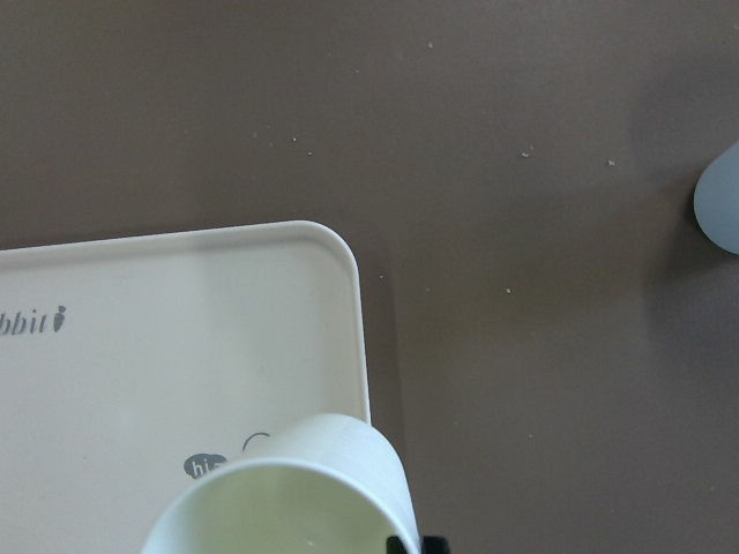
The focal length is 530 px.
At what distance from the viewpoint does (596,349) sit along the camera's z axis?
0.292 m

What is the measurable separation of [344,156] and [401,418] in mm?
156

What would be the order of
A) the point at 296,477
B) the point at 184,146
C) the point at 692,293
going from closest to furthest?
the point at 296,477 < the point at 692,293 < the point at 184,146

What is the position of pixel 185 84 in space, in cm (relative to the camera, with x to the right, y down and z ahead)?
(-11.5, -11.8, 33.0)

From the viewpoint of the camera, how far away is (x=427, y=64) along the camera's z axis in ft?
1.012

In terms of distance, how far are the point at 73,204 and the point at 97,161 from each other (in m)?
0.032

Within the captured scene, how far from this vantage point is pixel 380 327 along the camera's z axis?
309 millimetres

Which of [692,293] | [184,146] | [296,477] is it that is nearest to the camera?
[296,477]

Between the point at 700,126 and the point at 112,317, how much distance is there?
0.357m

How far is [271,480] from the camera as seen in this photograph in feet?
0.668

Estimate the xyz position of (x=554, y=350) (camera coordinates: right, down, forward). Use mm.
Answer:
(102, 41, 295)

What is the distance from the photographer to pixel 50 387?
0.337 metres

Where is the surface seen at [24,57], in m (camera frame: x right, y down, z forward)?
(-0.225, -0.142, 0.346)

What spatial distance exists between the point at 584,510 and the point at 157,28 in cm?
38.0

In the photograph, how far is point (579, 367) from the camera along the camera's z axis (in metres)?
0.293

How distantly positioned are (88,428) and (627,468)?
1.043 feet

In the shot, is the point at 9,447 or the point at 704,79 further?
the point at 9,447

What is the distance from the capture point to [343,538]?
0.690 feet

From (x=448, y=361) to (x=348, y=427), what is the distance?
0.102 m

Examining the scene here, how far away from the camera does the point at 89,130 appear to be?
1.110 feet

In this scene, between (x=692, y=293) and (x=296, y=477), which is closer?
(x=296, y=477)

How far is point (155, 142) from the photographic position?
1.088 ft
